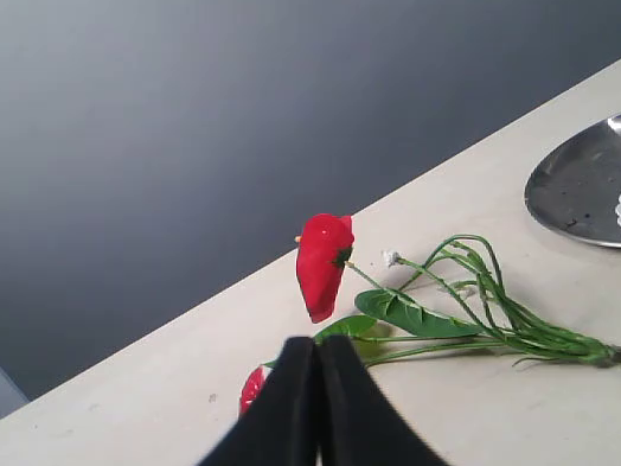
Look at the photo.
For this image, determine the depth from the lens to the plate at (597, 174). 56.0 cm
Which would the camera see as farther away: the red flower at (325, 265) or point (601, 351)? The red flower at (325, 265)
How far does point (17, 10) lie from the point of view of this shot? 82.4 cm
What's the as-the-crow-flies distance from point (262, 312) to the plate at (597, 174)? 36.6 cm
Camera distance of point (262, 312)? 64.3 cm
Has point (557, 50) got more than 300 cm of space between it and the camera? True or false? False
